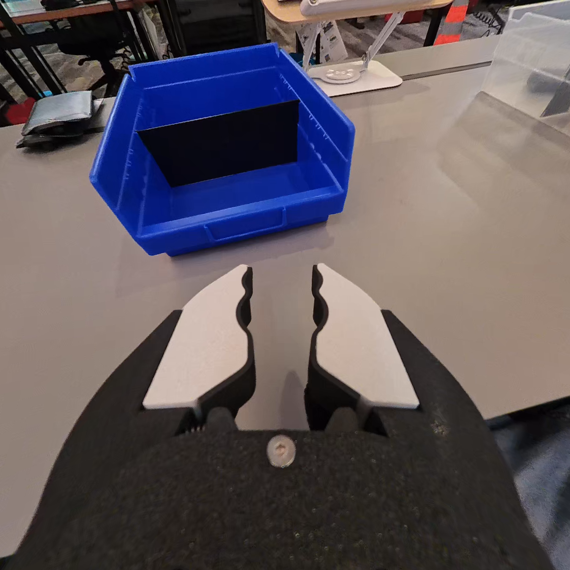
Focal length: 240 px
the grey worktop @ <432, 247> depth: 25cm
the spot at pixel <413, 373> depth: 7cm
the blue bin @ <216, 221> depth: 22cm
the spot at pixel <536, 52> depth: 35cm
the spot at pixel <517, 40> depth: 37cm
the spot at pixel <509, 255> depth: 24cm
